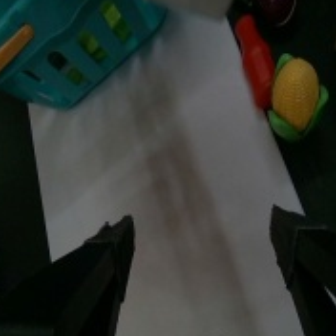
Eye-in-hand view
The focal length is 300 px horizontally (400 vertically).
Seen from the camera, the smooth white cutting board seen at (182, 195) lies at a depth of 32 centimetres.
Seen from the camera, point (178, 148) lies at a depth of 34 centimetres.
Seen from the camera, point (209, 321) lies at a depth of 28 centimetres.
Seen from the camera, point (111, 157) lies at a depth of 37 centimetres.
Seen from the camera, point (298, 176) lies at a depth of 27 centimetres.
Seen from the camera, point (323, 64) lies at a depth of 29 centimetres.
